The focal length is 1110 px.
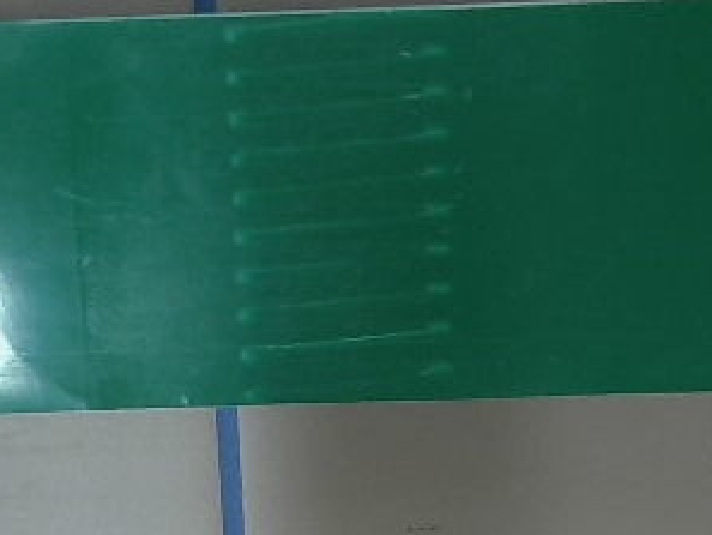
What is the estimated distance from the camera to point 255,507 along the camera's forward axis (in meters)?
0.500

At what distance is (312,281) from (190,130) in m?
0.074

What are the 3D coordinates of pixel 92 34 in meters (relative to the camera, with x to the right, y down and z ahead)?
(-0.098, -0.087, 0.412)

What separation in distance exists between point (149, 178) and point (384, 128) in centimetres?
9.1

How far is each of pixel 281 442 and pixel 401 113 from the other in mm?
164

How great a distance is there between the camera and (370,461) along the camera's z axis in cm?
50.3

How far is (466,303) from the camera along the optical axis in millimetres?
432

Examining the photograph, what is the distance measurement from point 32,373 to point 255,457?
0.400 feet

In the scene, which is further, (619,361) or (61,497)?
(61,497)

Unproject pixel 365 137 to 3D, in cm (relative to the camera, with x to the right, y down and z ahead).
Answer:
(0.3, -4.9, 42.4)

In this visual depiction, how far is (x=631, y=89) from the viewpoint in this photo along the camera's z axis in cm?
43.2

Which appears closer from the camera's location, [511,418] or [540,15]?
[540,15]

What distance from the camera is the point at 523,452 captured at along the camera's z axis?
509 mm

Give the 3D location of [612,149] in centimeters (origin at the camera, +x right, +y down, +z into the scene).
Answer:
(9.6, -4.4, 43.3)

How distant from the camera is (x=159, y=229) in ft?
1.377

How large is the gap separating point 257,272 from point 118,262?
53 mm

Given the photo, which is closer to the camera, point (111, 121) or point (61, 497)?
point (111, 121)

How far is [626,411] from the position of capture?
20.13 inches

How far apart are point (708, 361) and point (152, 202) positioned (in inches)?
8.78

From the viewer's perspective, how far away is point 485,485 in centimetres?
50.8

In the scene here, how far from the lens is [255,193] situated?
0.422 metres
